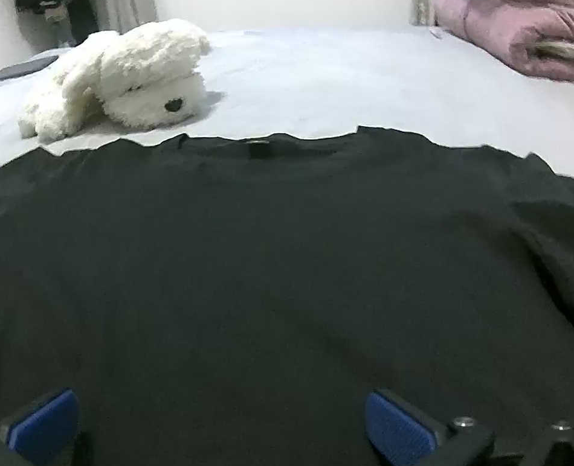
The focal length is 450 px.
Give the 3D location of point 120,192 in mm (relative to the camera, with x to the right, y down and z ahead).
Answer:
(-118, -31, 306)

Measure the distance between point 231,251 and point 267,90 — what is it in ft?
1.238

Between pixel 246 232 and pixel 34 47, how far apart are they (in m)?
2.588

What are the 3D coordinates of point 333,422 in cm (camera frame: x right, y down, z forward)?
(1.7, 6.3, 14.3)

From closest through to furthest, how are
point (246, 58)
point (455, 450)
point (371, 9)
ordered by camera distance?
point (455, 450) → point (246, 58) → point (371, 9)

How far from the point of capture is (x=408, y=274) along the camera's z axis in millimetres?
209

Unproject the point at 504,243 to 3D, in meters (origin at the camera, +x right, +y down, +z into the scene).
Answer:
(0.119, 0.003, 0.227)

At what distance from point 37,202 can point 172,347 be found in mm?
204

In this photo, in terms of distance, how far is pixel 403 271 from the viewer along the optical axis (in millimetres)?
212

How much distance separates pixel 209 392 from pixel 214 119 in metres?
0.362

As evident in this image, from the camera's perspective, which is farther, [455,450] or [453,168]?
[453,168]

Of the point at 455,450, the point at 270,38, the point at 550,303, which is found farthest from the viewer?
the point at 270,38

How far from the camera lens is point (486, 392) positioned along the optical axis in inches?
5.84

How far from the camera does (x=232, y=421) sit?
0.473 feet

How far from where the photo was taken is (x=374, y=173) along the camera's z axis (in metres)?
0.304

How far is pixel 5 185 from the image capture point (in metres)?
0.345

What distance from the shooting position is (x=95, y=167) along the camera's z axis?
35.4 cm

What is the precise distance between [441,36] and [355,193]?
96.0cm

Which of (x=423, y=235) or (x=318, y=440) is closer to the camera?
(x=318, y=440)

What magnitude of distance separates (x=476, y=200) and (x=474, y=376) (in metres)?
0.140

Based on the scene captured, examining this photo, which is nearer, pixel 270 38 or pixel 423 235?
pixel 423 235

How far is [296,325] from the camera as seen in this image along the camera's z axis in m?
0.185

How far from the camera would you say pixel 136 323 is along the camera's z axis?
7.44 inches
